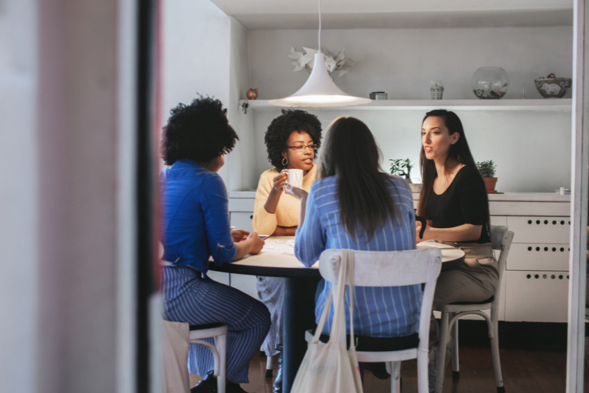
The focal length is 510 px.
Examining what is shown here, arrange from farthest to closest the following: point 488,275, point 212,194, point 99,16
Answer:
1. point 488,275
2. point 212,194
3. point 99,16

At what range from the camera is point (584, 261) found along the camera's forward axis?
5.02ft

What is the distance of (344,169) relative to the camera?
1.77m

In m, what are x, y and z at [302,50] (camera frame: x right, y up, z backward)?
(0.07, 1.24, -4.30)

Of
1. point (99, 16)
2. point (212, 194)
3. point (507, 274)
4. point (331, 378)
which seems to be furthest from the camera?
point (507, 274)

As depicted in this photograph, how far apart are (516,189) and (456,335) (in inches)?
74.3

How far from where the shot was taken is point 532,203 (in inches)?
138

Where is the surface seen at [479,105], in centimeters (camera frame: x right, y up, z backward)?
(140, 69, -384)

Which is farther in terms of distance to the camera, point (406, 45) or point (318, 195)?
point (406, 45)

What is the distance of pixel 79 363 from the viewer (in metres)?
0.38

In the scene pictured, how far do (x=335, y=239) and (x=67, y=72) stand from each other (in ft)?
4.72

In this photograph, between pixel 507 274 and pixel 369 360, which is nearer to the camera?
pixel 369 360

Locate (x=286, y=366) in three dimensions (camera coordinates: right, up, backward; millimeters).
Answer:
(-32, -691, -2090)

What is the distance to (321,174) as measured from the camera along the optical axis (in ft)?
6.04

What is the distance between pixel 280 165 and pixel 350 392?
1842 mm

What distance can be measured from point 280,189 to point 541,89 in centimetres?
243

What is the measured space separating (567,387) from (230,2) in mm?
3054

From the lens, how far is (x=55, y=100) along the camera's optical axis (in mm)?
374

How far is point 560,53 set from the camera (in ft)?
13.1

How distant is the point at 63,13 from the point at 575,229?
61.0 inches

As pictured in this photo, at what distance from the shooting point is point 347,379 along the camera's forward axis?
1547mm

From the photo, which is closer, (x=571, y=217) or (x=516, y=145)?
(x=571, y=217)

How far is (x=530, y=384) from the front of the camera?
104 inches
